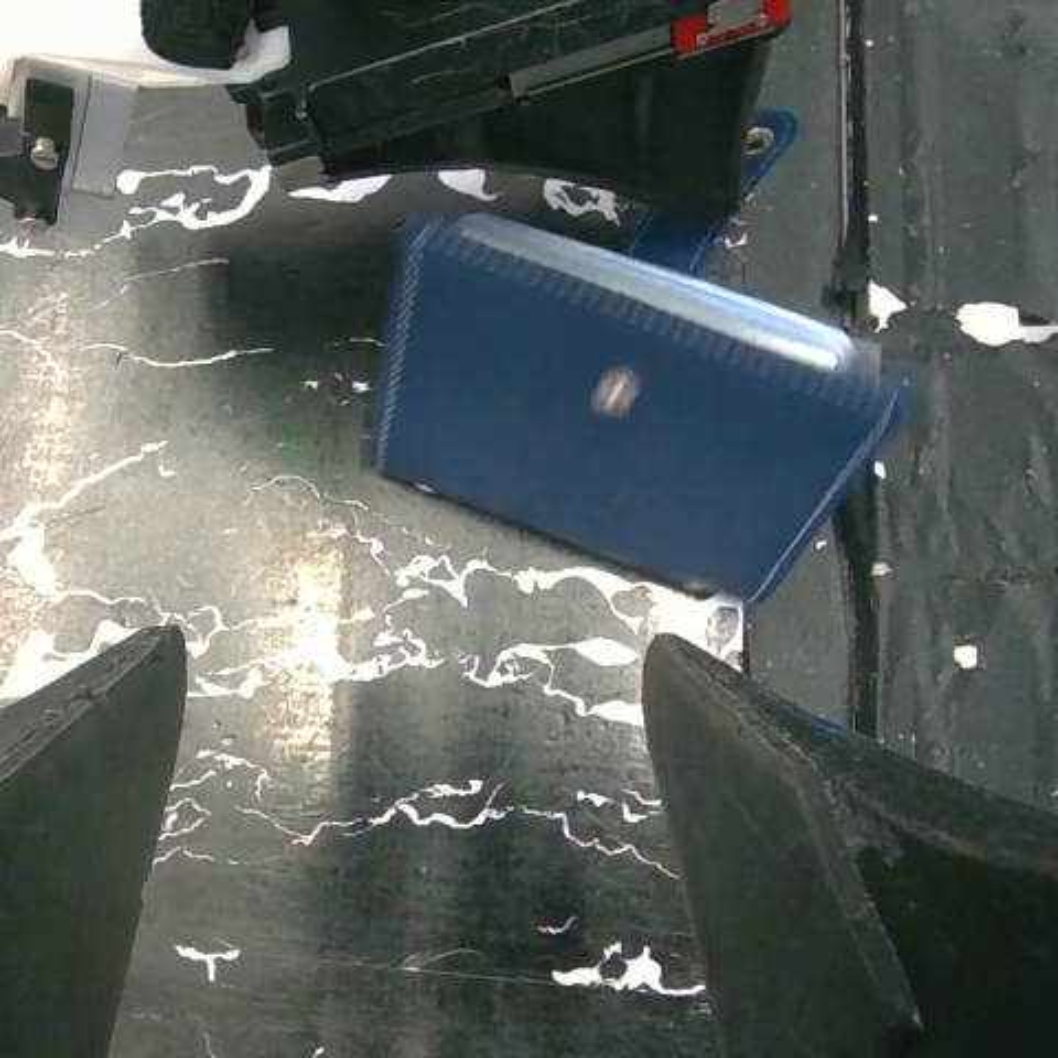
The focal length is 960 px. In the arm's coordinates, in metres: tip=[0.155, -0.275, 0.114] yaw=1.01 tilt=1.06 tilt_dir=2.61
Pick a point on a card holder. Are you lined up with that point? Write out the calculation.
Card holder: at (620, 422)
Going straight down, the gripper lands at: (432, 676)
Offset right in the image ~ 0.042 m
Offset up in the image ~ 0.053 m
Image right, in the arm's axes = (cos(yaw), sin(yaw)) = (cos(1.01), sin(1.01)) = (0.532, 0.847)
Image up, in the arm's axes = (-sin(yaw), cos(yaw)) = (-0.847, 0.532)
Move = offset right * image right + offset up * image up = 0.042 * (0.532, 0.847) + 0.053 * (-0.847, 0.532) = (-0.023, 0.064) m
Goal = tip + move = (0.155, -0.275) + (-0.023, 0.064) = (0.132, -0.211) m
Length of the move = sqrt((-0.023)**2 + 0.064**2) = 0.068 m
Lined up (within 0.02 m)? 0.068 >= 0.02, so no
